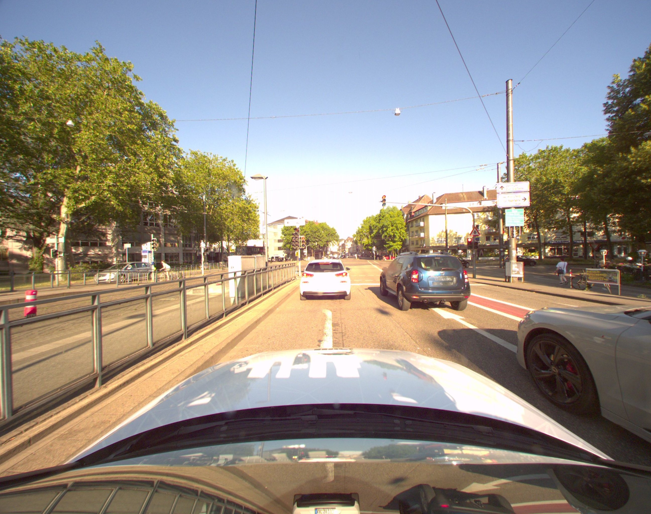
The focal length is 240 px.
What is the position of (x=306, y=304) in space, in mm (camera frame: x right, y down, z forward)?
(-777, 1562, 7885)

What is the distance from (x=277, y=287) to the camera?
34.4 ft

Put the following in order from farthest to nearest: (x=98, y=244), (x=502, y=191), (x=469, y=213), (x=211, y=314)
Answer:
(x=469, y=213), (x=98, y=244), (x=502, y=191), (x=211, y=314)

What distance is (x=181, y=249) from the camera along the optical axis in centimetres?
5339

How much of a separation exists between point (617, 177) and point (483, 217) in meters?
41.2

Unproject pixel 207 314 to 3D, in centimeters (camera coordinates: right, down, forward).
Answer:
(-241, 114, 478)

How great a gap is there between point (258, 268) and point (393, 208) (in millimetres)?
71992

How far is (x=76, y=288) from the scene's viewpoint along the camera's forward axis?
1294 centimetres

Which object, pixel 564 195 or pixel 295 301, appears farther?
pixel 564 195

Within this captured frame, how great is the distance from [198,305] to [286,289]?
4.25 meters

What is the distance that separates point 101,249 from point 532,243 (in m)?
86.2

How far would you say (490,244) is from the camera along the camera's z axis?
54831 millimetres

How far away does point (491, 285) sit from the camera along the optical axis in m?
12.9

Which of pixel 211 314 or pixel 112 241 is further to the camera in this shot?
pixel 112 241

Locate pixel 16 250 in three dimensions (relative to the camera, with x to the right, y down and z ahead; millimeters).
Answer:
(-45315, -707, 35257)

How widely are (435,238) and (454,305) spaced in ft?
186

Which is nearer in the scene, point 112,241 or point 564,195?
point 564,195

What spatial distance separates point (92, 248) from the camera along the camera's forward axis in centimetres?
4260

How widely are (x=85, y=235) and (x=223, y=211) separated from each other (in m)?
22.1

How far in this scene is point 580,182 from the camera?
77.0 ft

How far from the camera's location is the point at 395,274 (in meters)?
7.72

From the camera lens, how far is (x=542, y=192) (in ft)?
105

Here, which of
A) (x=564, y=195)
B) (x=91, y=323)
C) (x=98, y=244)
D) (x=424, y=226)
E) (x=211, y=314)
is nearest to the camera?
(x=211, y=314)
